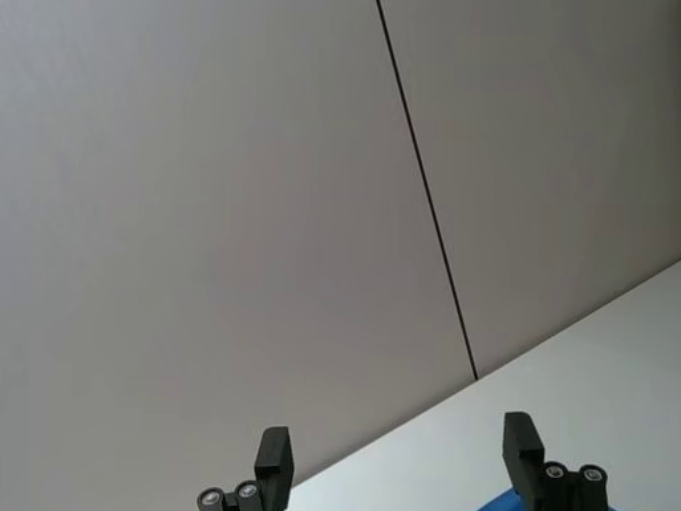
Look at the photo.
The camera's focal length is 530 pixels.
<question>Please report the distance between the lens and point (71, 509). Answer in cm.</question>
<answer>It's 44.7 centimetres away.</answer>
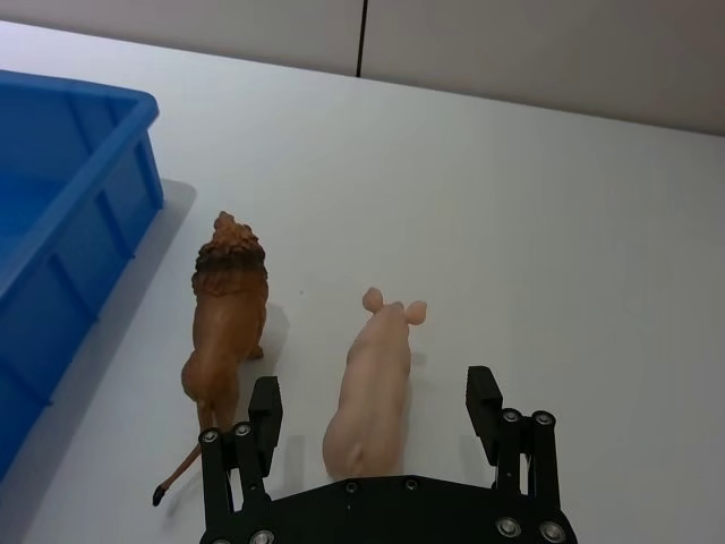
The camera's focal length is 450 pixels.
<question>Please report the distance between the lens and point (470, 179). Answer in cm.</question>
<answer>It's 35.9 centimetres away.</answer>
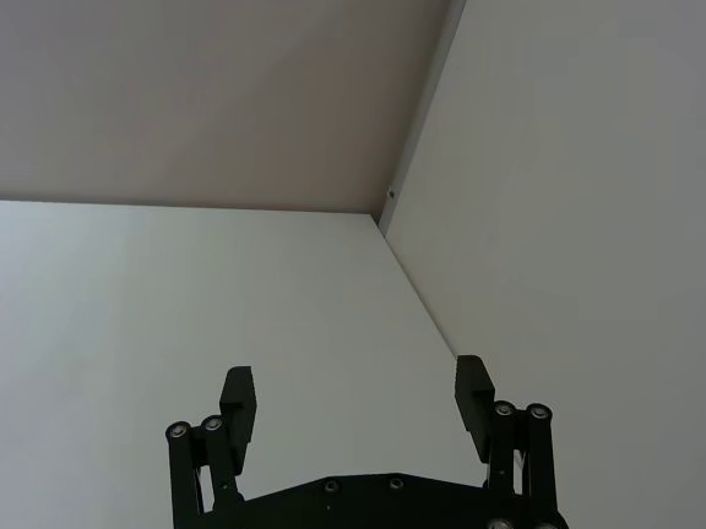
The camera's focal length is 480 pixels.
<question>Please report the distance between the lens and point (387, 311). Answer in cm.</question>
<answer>It's 47.8 centimetres away.</answer>
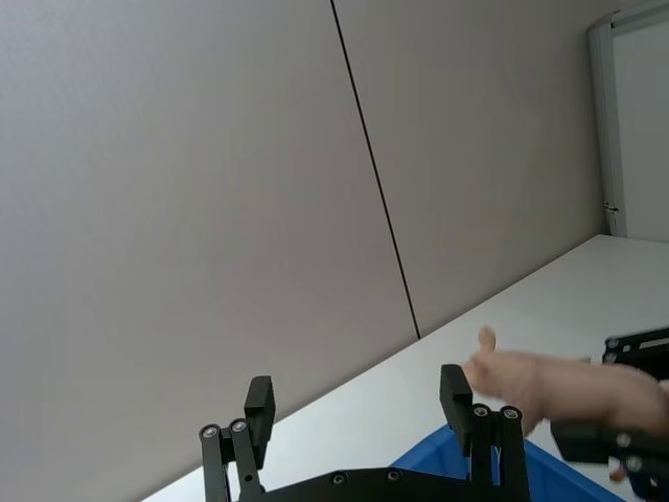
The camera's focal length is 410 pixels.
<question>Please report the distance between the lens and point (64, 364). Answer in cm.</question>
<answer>It's 41.0 centimetres away.</answer>
